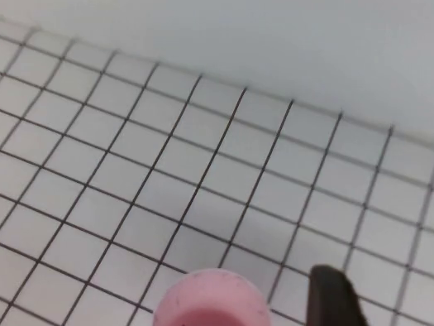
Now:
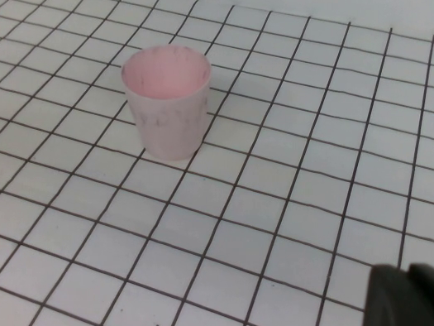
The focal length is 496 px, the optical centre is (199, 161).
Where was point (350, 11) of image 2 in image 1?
out of view
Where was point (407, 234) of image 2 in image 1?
out of view
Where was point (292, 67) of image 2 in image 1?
[360, 225]
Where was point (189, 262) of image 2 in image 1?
out of view
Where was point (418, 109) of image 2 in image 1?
out of view
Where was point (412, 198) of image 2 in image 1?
out of view
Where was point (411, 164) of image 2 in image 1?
out of view
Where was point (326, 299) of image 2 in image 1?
out of view
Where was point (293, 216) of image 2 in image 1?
out of view
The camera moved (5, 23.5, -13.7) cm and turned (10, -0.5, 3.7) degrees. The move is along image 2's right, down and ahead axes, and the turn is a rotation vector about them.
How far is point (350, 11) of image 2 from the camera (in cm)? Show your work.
In image 1: out of view, so can't triangulate
Depth by eye ≈ 61.5 cm
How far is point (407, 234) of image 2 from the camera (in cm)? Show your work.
In image 1: out of view, so can't triangulate
Depth by eye ≈ 42.8 cm
